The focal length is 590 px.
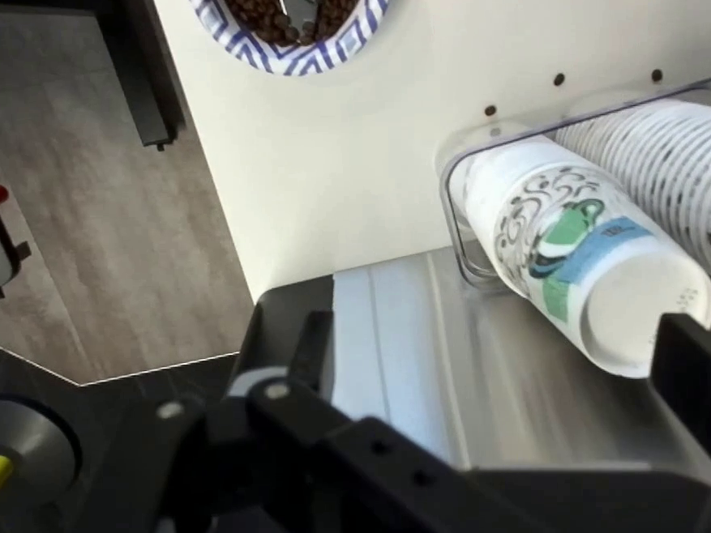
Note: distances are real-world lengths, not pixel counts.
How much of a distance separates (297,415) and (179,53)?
1.458 ft

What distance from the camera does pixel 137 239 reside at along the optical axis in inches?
59.38

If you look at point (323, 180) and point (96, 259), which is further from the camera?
point (96, 259)

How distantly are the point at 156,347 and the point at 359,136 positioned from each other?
1.287 meters

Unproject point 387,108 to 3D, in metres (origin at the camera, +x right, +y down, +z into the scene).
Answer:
(0.027, -0.133, 0.497)

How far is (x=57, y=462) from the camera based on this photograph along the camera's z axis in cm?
172.5

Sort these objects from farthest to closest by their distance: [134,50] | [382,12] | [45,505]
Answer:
[45,505] → [134,50] → [382,12]

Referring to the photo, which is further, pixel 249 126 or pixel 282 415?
pixel 249 126

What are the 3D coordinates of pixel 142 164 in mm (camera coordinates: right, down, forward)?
(-505, -244, 1433)

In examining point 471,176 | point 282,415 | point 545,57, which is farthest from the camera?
point 545,57

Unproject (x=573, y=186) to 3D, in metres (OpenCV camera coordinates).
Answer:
(0.113, -0.041, 0.303)

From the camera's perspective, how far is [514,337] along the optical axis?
404mm

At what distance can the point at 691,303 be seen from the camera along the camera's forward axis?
0.260 metres

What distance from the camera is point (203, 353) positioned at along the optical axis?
1.635 metres

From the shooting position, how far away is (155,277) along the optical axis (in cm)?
154.8

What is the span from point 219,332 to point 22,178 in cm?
59.8

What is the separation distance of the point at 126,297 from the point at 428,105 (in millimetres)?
1276

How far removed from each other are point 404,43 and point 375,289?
202 millimetres

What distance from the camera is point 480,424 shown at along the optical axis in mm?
331

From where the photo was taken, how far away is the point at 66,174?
144.4cm

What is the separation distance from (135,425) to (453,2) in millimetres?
447

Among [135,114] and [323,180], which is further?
[135,114]

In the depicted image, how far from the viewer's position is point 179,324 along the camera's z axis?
1.599 metres
